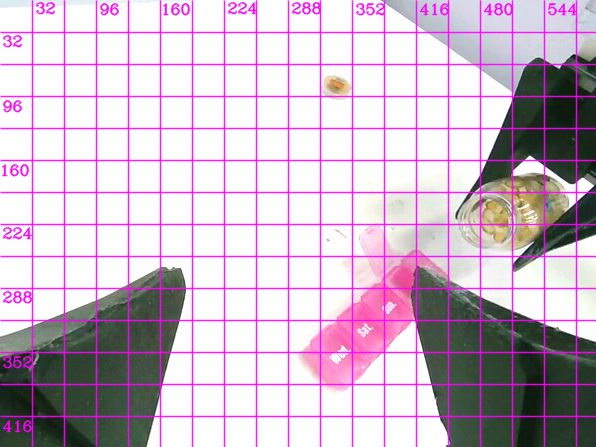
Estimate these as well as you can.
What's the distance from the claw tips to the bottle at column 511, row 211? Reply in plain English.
The gap between the jaw tips and the bottle at column 511, row 211 is about 0.178 metres.
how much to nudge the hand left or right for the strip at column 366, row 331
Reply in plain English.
The lateral shift required before the jaws line up with the strip at column 366, row 331 is 0.050 metres to the right.
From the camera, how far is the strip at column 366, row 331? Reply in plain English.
The z-distance from the camera to the strip at column 366, row 331 is 0.280 metres.
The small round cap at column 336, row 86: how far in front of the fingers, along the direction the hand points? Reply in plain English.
The small round cap at column 336, row 86 lies ahead of the gripper tips, along the gripper axis, by 0.387 metres.
